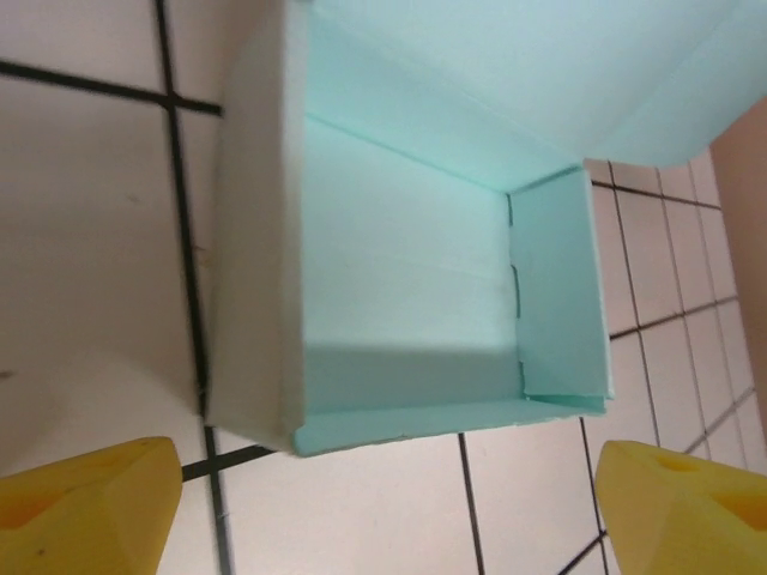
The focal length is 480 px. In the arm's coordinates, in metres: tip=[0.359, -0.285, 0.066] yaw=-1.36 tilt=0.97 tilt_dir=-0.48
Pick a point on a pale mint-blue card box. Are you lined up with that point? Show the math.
Pale mint-blue card box: pixel (409, 292)
Where the gripper would land if lowered straight down: (253, 444)
Gap right in the image ≈ 0.060 m
Gap up in the image ≈ 0.053 m
Image right, in the arm's axes = (cos(yaw), sin(yaw)) = (cos(-1.36), sin(-1.36)) = (0.209, -0.978)
Image up, in the arm's axes = (-sin(yaw), cos(yaw)) = (0.978, 0.209)
Move = gap right * image right + gap up * image up = 0.060 * (0.209, -0.978) + 0.053 * (0.978, 0.209) = (0.064, -0.048) m
Goal = tip + move = (0.359, -0.285) + (0.064, -0.048) = (0.423, -0.333) m
Distance to move = sqrt(0.064^2 + (-0.048)^2) = 0.080 m
Lined up (within 0.02 m)? 0.080 >= 0.02, so no
